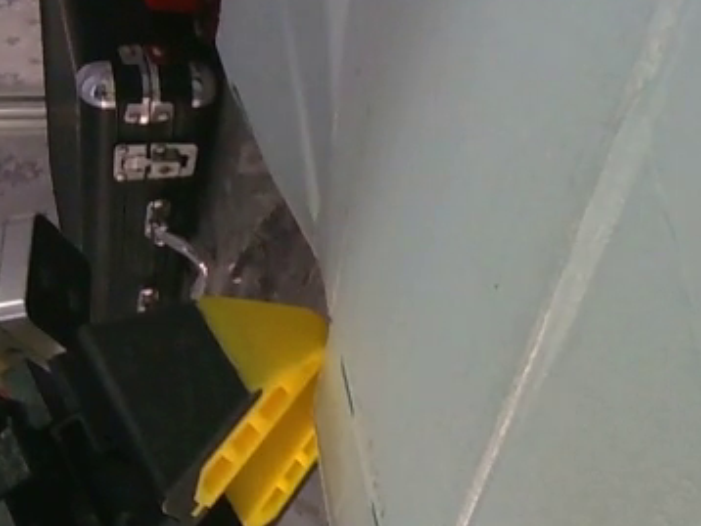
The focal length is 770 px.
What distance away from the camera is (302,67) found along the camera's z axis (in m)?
0.248

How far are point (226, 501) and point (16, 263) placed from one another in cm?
10.4

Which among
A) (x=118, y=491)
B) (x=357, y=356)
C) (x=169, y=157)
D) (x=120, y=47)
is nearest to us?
(x=357, y=356)

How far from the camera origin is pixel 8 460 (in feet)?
0.660

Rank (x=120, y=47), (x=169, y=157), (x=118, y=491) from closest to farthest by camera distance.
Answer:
(x=118, y=491)
(x=120, y=47)
(x=169, y=157)

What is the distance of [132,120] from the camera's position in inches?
15.24

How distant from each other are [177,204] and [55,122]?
0.149m

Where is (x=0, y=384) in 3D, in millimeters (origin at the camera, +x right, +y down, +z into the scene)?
(-110, 39, 258)

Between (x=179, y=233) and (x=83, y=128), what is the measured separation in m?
0.091

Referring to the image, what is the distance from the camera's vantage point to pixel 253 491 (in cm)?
24.8

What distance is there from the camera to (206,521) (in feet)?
0.802

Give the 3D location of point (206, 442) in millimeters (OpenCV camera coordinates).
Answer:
(-37, 48, 206)

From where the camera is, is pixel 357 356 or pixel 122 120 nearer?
pixel 357 356

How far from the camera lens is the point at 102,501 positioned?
212 millimetres

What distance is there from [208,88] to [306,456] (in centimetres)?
20.9

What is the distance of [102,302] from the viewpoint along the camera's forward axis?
51.7cm

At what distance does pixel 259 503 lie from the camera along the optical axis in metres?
0.247

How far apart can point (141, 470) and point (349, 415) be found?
5.8 cm

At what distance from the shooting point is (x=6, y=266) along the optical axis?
0.867ft

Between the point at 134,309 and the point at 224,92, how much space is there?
196 mm

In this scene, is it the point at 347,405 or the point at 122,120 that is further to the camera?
the point at 122,120

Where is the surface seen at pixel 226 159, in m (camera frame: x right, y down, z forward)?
(-0.063, -0.054, 0.413)
